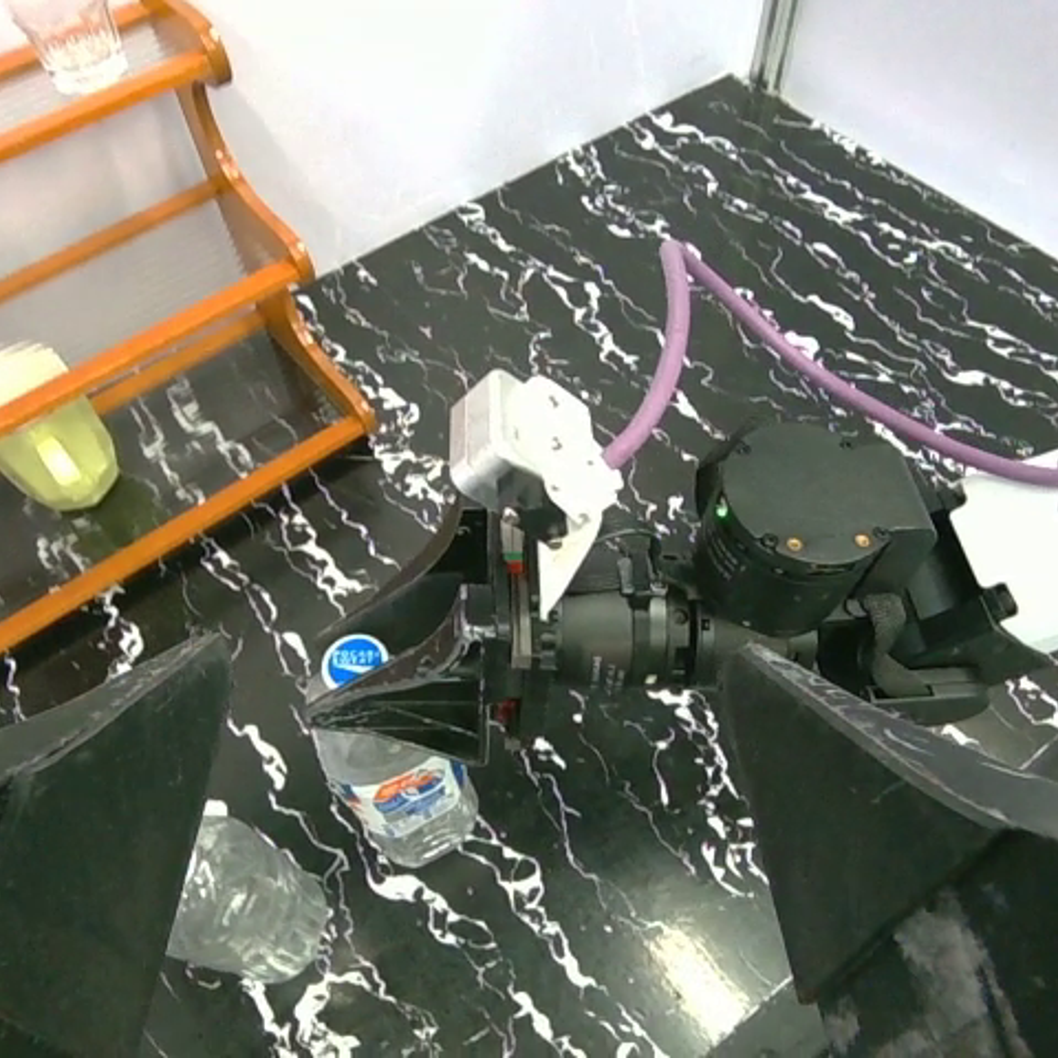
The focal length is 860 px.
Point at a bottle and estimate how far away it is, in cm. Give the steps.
Position in the image: (252, 915)
Opposite edges: (233, 973), (272, 845)
Span in pixels = √((272 - 233)² + (973 - 845)²) = 134 px
Real span ≈ 6.3 cm
Depth = focal length × real span / span in pixels = 860 × 6.3 / 134 = 40.4 cm
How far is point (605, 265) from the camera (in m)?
0.821
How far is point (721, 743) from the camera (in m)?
0.565
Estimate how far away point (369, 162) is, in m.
0.783
